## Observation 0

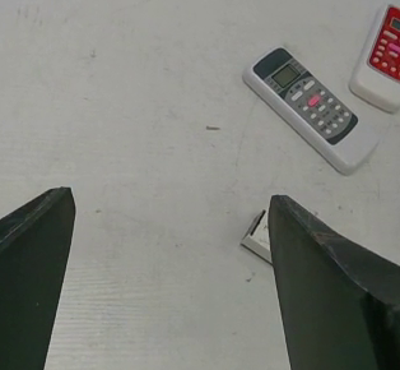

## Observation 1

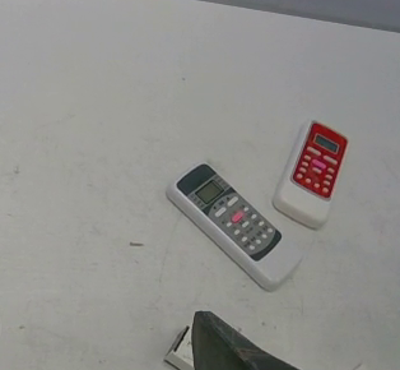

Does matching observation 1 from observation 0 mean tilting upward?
yes
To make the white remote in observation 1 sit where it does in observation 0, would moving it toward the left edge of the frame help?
no
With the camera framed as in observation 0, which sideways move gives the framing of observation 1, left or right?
right
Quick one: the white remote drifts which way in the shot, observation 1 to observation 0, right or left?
right
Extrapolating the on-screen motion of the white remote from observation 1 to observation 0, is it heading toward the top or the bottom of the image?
the top
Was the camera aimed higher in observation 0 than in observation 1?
no
